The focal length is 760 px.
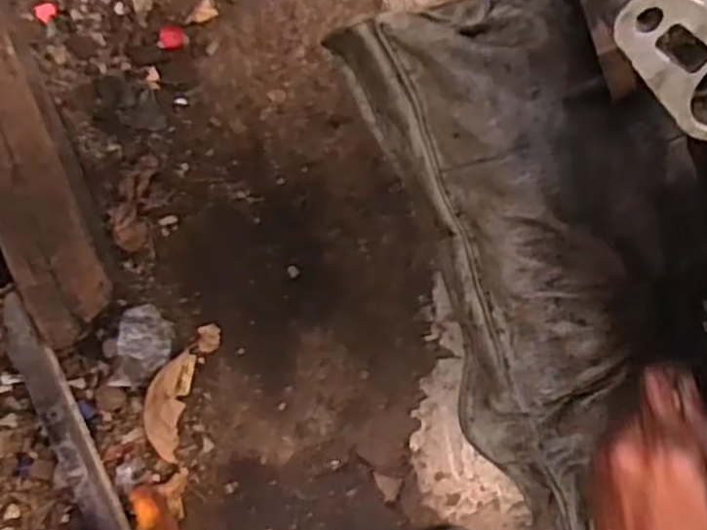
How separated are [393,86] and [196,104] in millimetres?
606

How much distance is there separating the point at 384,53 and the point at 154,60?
2.038 feet

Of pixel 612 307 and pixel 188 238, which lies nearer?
pixel 612 307

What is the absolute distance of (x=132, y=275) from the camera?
1030 millimetres

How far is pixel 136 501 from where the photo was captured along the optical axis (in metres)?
0.987

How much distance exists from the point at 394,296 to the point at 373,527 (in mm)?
328

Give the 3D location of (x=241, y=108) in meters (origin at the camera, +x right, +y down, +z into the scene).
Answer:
(-0.155, -0.212, 1.068)

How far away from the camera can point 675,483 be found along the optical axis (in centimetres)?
37.1

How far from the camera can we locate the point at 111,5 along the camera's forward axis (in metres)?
1.054

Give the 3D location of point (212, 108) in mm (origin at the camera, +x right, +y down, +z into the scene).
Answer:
(-196, -212, 1068)

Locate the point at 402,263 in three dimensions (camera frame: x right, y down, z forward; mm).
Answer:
(69, 1, 1081)

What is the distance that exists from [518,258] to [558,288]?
3.3 centimetres

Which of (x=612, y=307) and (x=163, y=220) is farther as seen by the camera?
(x=163, y=220)

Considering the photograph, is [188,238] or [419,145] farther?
[188,238]

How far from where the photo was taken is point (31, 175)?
0.951m

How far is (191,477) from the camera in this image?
3.401ft

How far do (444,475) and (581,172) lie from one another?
662mm

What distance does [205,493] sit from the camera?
104.0cm

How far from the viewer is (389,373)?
1.045m

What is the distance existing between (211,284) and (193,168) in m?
0.165

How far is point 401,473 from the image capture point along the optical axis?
1040 mm
